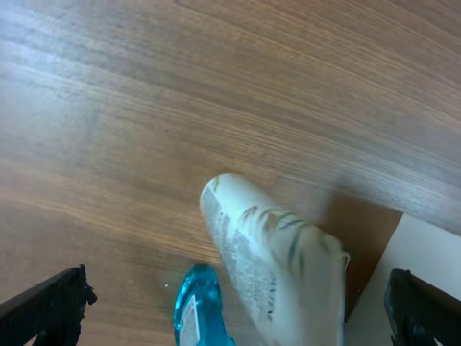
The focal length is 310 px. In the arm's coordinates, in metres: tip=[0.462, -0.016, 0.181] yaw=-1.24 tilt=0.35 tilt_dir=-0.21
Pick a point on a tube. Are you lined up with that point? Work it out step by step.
Tube: pixel (265, 259)
Spot straight below the gripper: (197, 177)
Offset right in the picture ~ 0.015 m
Offset up in the picture ~ -0.003 m
Picture right, in the arm's axes = (cos(yaw), sin(yaw)) = (cos(-1.24), sin(-1.24)) = (0.325, -0.946)
Picture up, in the arm's axes = (-sin(yaw), cos(yaw)) = (0.946, 0.325)
Move = offset right * picture right + offset up * picture up = 0.015 * (0.325, -0.946) + (-0.003) * (0.946, 0.325) = (0.002, -0.015) m
New position = tip + move = (0.462, -0.016) + (0.002, -0.015) = (0.464, -0.031) m
Length of the move = sqrt(0.002**2 + (-0.015)**2) = 0.015 m
Lined up (within 0.02 m)? 0.015 < 0.02, so yes
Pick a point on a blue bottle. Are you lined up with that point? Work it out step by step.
Blue bottle: pixel (199, 308)
Spot straight below the gripper: (197, 177)
Offset right in the picture ~ -0.004 m
Offset up in the picture ~ -0.093 m
Picture right, in the arm's axes = (cos(yaw), sin(yaw)) = (cos(-1.24), sin(-1.24)) = (0.325, -0.946)
Picture up, in the arm's axes = (-sin(yaw), cos(yaw)) = (0.946, 0.325)
Move = offset right * picture right + offset up * picture up = -0.004 * (0.325, -0.946) + (-0.093) * (0.946, 0.325) = (-0.089, -0.026) m
New position = tip + move = (0.462, -0.016) + (-0.089, -0.026) = (0.373, -0.042) m
Length of the move = sqrt((-0.089)**2 + (-0.026)**2) = 0.093 m
Lined up (within 0.02 m)? 0.093 >= 0.02, so no
